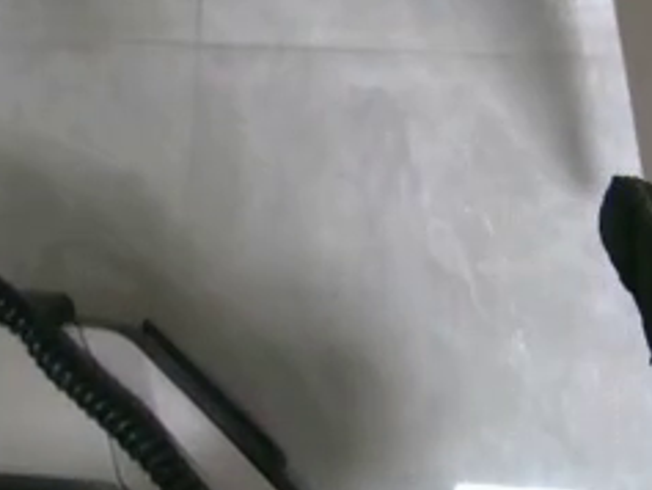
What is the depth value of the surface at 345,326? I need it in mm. 752
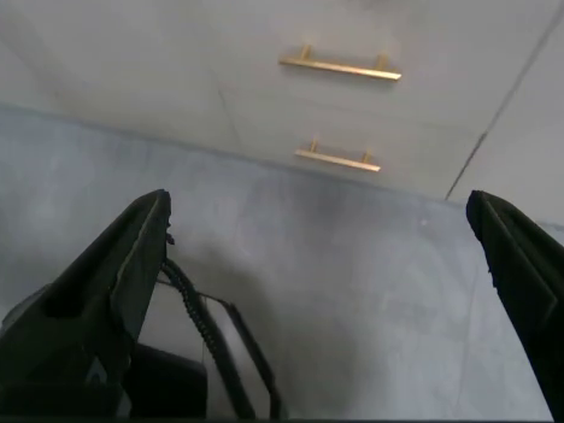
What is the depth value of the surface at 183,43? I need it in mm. 554
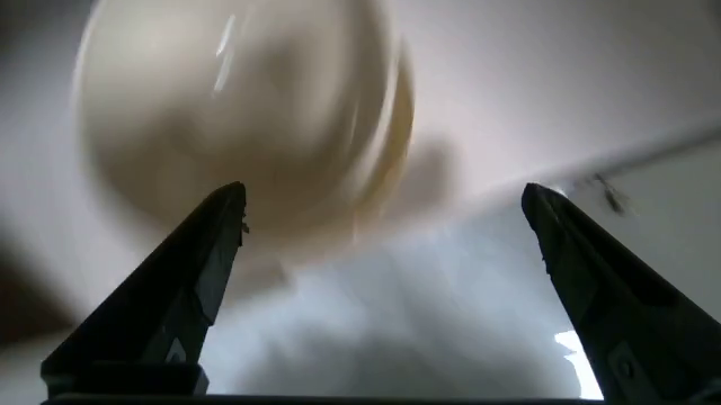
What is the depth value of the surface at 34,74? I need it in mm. 253
